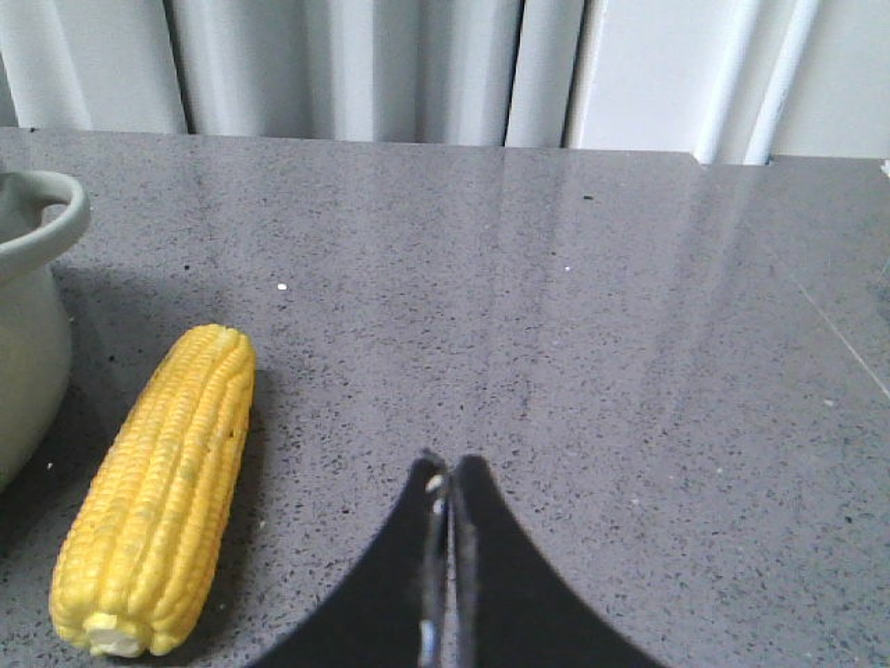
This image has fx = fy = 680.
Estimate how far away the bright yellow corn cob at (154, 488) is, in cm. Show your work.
Physical size ≈ 4.9 cm
Endpoints: (99, 470), (229, 513)
Size in pixels = √((229 - 99)² + (513 - 470)²) = 137 px
Distance from the camera = focal length × physical size / size in pixels = 680 × 4.9 / 137 = 24.3 cm
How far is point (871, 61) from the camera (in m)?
0.62
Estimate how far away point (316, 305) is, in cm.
42.3
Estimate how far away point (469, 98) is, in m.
0.64
